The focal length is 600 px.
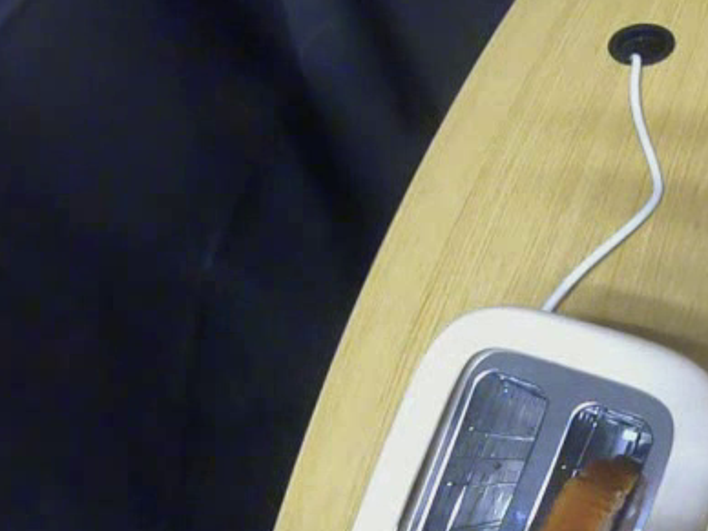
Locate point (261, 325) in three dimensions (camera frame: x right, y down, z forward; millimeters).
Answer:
(-121, 84, 768)

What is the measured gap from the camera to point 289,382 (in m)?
0.792

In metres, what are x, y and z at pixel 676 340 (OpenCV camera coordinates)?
(0.201, 0.052, 0.334)

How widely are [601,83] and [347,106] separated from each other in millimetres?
471

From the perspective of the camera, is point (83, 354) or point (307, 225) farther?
point (307, 225)

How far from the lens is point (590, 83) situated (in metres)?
0.461

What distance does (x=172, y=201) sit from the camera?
0.678m

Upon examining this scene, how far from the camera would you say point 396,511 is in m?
0.229

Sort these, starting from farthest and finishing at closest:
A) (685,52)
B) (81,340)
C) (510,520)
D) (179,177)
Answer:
(179,177) → (81,340) → (685,52) → (510,520)

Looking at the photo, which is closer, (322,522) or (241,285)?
(322,522)

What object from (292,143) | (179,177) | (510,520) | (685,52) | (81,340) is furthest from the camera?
(292,143)

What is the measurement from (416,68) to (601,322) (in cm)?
67.4

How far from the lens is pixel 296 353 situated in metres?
0.807

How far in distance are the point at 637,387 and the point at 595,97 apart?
0.351 metres

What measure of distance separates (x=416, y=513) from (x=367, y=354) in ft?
0.826

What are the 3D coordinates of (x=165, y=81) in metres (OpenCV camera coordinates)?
(-0.238, -0.249, 0.658)

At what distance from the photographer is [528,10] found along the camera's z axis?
550mm

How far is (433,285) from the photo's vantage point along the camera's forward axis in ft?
1.511

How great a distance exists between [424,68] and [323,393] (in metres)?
0.649

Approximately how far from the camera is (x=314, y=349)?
0.834 meters

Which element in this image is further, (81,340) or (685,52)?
(81,340)

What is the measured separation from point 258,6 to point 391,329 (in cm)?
57.3

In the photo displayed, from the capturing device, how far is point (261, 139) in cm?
78.0
